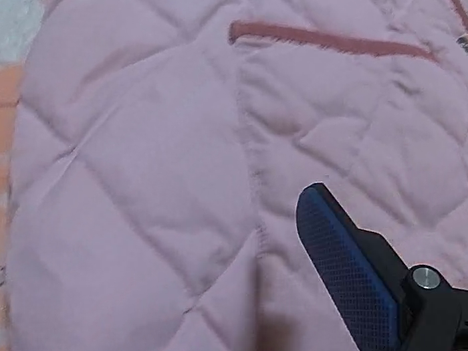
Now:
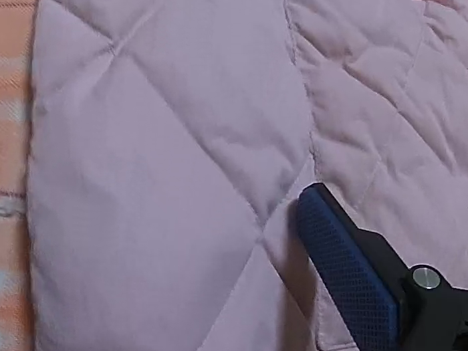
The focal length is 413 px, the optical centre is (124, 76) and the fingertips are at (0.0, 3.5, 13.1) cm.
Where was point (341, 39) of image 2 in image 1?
[291, 116]
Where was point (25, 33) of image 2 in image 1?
[8, 131]
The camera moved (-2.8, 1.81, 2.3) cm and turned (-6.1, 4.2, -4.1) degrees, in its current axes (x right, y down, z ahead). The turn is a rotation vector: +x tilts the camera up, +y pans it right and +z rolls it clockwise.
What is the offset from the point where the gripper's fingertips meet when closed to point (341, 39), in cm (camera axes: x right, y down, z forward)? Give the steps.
Same point in image 1: (291, 116)
Lens distortion: too large to triangulate
Depth ~ 14.4 cm
Right of the camera ~ 8.5 cm
Down from the camera ~ -1.5 cm
From the fingertips = (right, down, depth) - fingertips = (8.5, -1.5, 14.4) - (0.0, 3.5, 13.1) = (8.5, -5.0, 1.3) cm
Between the fingers? no
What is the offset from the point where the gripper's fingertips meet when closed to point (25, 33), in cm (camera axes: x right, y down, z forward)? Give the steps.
Same point in image 1: (8, 131)
Lens distortion: small
Corrected for the turn = (8, 131) rotated by (6.1, -4.2, 4.1) degrees = (-27, 78)
Disparity in x = -27 - 25 = -52 px
Pixels from centre = -27 - 124 = -151 px
Depth = (focal length * move right - pixels from centre * move ahead) / disparity = (413 * (-2.8) - (-151) * 2.3) / (-52) = (-1156.4 - (-347.3)) / (-52) = -809.1 / (-52) = 15.6 cm
Right of the camera = (x - centre x) * depth / focal length = (25 - 124) * 15.6 / 413 = -3.7 cm
Down from the camera = (y - centre y) * depth / focal length = (33 - 76) * 15.6 / 413 = -1.6 cm
From the fingertips = (right, down, depth) - fingertips = (-3.7, -1.6, 15.6) - (0.0, 3.5, 13.1) = (-3.7, -5.1, 2.5) cm
Between the fingers? no
